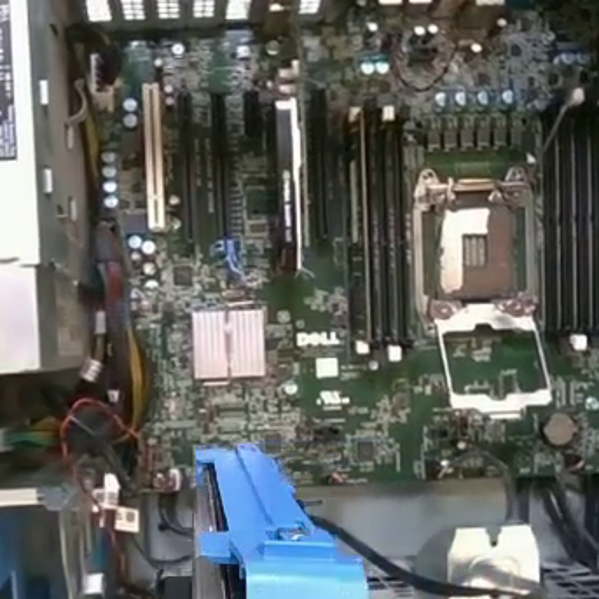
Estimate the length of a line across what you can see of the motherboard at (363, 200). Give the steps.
Actual size ≈ 29.3 cm
Edges: (348, 10), (386, 480)
Apparent size = √((386 − 348)² + (480 − 10)²) = 472 px
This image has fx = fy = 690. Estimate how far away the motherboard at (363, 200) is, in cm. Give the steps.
Distance from the camera = focal length × actual size ÷ apparent size = 690 × 29.3 ÷ 472 = 42.8 cm
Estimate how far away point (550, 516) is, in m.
0.454
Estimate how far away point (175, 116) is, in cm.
41.6
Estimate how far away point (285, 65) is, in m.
0.360
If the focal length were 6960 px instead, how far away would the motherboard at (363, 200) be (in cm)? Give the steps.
Distance from the camera = focal length × actual size ÷ apparent size = 6960 × 29.3 ÷ 472 = 432.1 cm
